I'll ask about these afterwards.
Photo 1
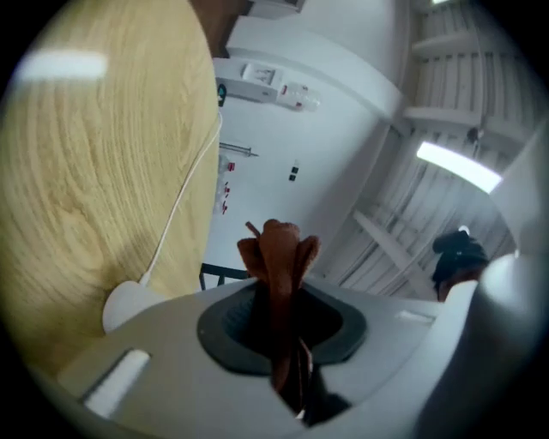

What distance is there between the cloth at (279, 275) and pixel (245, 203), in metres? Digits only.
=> 1.9
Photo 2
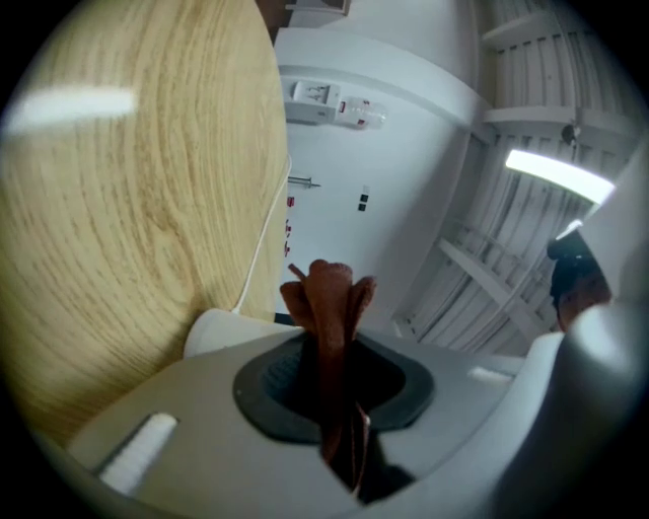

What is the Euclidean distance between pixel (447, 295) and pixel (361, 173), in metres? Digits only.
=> 2.1
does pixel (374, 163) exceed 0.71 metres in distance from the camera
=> Yes
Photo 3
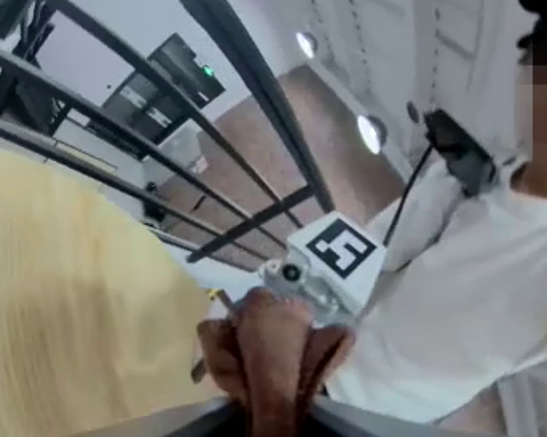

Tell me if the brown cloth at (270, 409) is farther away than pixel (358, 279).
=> No
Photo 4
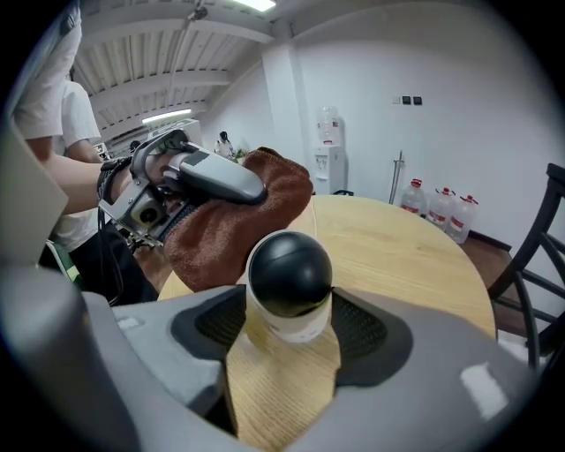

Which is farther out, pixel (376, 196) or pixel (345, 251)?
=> pixel (376, 196)
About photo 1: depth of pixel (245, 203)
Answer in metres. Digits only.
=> 1.9
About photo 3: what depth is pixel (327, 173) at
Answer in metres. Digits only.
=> 4.0
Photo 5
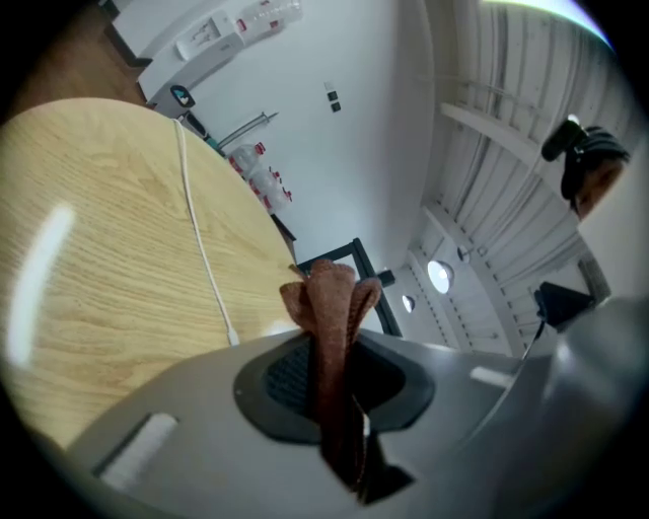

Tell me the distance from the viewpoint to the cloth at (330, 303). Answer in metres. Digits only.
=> 0.1
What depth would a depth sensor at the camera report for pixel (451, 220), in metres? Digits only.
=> 2.2
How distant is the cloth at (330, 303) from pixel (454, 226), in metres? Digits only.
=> 3.1
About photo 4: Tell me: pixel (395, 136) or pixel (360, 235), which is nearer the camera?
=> pixel (360, 235)
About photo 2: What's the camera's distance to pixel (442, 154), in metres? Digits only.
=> 1.4
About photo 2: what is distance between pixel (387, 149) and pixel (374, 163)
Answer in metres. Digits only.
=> 0.2
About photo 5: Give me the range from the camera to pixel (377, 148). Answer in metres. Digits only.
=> 1.6
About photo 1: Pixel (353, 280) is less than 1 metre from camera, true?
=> No
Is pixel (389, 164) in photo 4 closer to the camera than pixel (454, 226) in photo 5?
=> Yes
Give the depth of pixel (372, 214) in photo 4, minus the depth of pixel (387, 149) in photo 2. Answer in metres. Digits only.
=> -1.1
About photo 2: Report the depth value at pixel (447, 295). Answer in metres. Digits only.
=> 1.9
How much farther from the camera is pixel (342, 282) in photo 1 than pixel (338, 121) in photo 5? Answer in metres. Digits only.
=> 1.0
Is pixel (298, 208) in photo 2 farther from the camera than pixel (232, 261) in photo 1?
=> No
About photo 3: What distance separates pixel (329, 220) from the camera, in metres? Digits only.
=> 0.3
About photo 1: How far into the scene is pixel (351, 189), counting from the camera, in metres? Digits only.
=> 1.9
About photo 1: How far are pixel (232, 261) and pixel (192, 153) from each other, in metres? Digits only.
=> 2.6
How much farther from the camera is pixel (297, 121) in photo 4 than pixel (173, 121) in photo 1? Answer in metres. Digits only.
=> 1.4
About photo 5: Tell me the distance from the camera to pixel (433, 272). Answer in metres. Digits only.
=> 1.9
